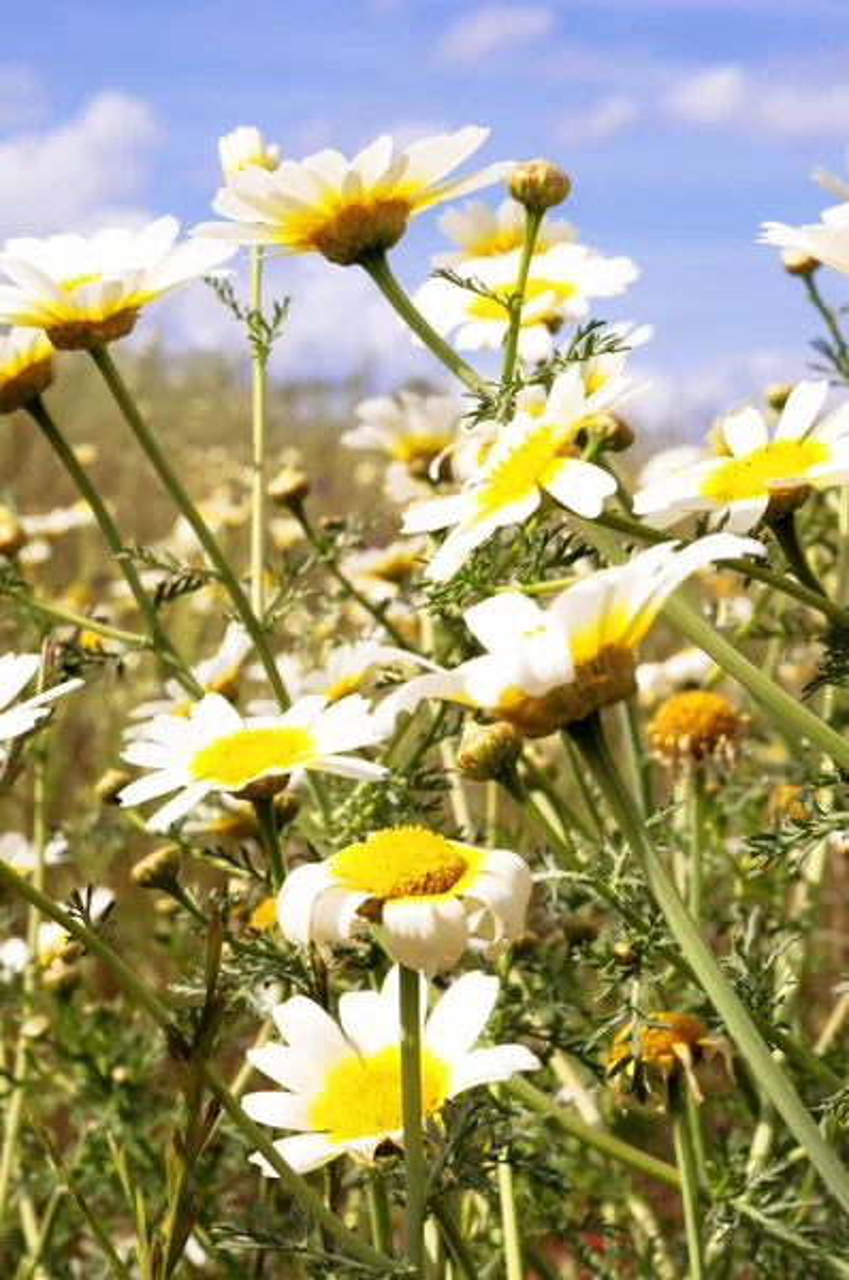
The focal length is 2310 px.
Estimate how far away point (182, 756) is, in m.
0.348
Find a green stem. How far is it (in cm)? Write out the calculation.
Location: (259, 442)
Opposite edges: (254, 246), (259, 617)
Apparent span = √((259 − 254)² + (617 − 246)²) = 371 px
Real span ≈ 7.5 cm
Depth = focal length × real span / apparent span = 2310 × 7.5 / 371 = 46.7 cm
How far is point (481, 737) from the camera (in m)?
0.313
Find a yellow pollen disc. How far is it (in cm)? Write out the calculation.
Location: (404, 865)
Opposite edges: (333, 865), (470, 862)
Apparent span = √((470 − 333)² + (865 − 862)²) = 137 px
Real span ≈ 1.7 cm
Depth = focal length × real span / apparent span = 2310 × 1.7 / 137 = 28.7 cm
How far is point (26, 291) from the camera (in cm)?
37.5
